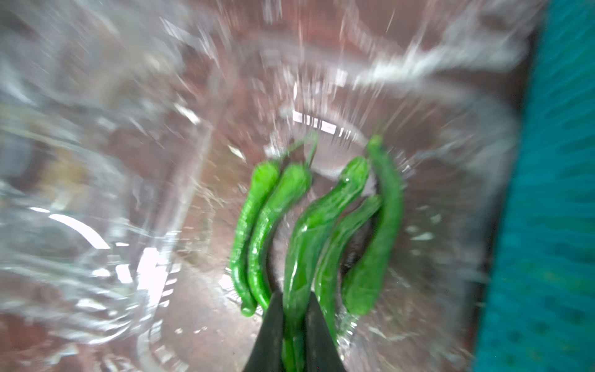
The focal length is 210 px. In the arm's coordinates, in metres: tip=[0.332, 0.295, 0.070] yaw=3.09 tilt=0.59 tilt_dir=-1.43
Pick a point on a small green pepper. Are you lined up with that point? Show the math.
Small green pepper: at (325, 281)
Spot straight below the gripper: (293, 302)
Offset right in the picture ~ 0.015 m
Offset up in the picture ~ -0.001 m
Picture right, in the arm's axes = (cos(yaw), sin(yaw)) = (cos(3.09), sin(3.09)) = (-0.999, 0.052)
Picture up, in the arm's axes = (-sin(yaw), cos(yaw)) = (-0.052, -0.999)
Move = offset right * picture right + offset up * picture up = 0.015 * (-0.999, 0.052) + (-0.001) * (-0.052, -0.999) = (-0.015, 0.002) m
Goal = tip + move = (0.332, 0.295) + (-0.015, 0.002) = (0.317, 0.297) m
Length of the move = sqrt((-0.015)**2 + 0.002**2) = 0.015 m
Lined up (within 0.02 m)? 0.015 < 0.02, so yes
